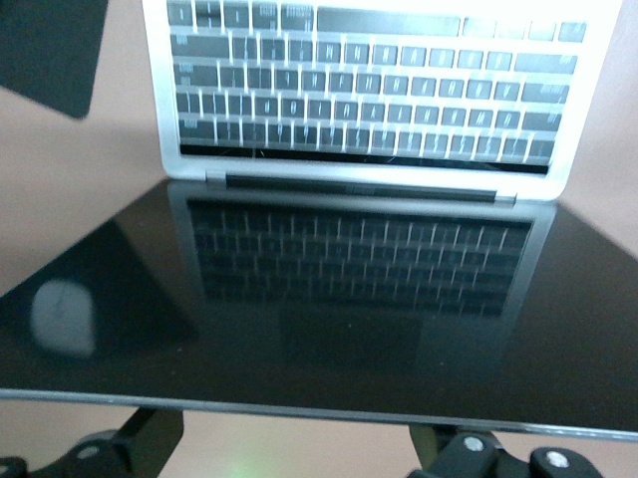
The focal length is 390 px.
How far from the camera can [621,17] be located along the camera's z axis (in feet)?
0.803

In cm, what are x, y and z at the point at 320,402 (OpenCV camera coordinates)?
(-0.1, 5.0, 12.1)

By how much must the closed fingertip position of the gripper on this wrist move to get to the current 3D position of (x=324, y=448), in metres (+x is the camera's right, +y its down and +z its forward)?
(0.013, 0.160, 0.251)

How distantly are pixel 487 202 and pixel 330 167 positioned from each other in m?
0.119

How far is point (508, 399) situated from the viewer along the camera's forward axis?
0.123 m

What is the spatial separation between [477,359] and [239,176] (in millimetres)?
217

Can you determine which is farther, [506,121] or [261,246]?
[506,121]

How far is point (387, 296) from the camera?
0.174 m

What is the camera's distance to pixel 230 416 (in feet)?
1.329

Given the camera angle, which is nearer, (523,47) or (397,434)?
(523,47)

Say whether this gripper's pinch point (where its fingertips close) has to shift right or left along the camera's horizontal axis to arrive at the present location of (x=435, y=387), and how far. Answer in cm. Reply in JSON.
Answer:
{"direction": "right", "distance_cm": 4.8}

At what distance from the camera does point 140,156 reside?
300 millimetres

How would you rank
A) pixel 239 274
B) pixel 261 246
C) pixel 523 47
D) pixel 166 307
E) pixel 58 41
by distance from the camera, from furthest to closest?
pixel 58 41
pixel 523 47
pixel 261 246
pixel 239 274
pixel 166 307

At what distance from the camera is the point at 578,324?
0.158 m

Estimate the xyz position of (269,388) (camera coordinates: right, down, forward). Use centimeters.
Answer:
(-1.7, 4.7, 12.5)

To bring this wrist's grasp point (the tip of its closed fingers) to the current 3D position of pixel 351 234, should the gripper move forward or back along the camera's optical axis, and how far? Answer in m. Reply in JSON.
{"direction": "forward", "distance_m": 0.065}

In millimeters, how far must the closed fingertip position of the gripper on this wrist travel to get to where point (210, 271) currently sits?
69

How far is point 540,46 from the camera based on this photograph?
0.813ft

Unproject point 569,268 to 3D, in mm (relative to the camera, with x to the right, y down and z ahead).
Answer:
(129, 13, 200)

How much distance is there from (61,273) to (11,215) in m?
0.210

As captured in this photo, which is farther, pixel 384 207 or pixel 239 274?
pixel 384 207

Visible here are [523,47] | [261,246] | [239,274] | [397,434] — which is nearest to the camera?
[239,274]

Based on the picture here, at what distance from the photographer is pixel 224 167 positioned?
0.960 ft

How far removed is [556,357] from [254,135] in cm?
22.9

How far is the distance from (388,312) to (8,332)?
146 millimetres

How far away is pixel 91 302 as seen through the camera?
161mm

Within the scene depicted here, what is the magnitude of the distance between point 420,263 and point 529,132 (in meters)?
0.146
